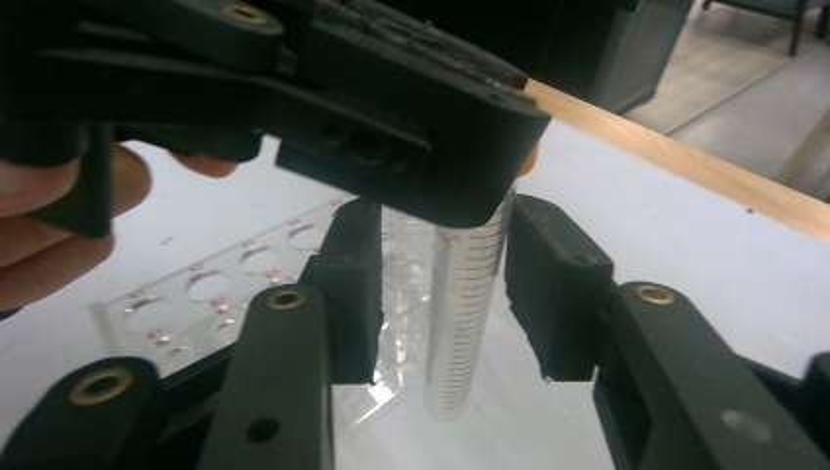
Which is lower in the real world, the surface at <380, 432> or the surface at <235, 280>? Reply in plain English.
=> The surface at <380, 432> is lower.
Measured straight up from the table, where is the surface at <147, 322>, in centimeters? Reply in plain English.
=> Its height is 6.8 cm.
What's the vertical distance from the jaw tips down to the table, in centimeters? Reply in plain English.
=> The tips are 12.8 cm up.
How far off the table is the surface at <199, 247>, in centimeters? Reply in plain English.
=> Its height is 0.0 cm.
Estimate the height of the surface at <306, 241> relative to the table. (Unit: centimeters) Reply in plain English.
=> Its height is 6.7 cm.
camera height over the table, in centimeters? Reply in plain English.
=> It's 21.0 cm up.
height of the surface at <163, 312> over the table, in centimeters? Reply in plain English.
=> Its height is 6.8 cm.
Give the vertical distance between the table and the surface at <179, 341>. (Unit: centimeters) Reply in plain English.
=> Its height is 6.7 cm.
